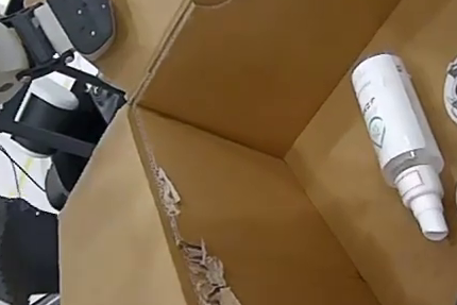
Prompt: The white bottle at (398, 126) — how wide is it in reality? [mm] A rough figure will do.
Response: 37 mm

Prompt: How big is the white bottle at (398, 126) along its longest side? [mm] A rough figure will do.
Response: 131 mm end to end.

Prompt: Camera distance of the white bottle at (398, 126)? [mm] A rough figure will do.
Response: Somewhere near 330 mm.

